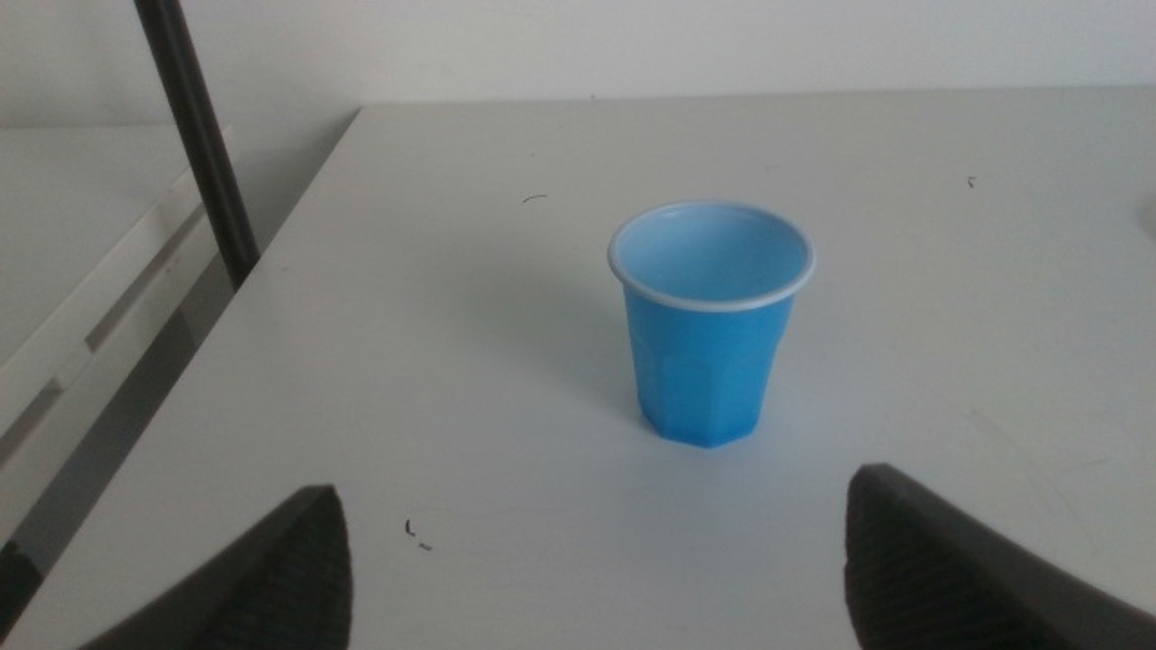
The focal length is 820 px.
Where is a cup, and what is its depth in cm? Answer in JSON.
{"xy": [708, 325], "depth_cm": 28.2}
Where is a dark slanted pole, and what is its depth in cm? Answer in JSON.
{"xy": [201, 134], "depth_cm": 42.5}
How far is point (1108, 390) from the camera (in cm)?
34.5
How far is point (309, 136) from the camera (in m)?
0.650
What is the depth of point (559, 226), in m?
0.482
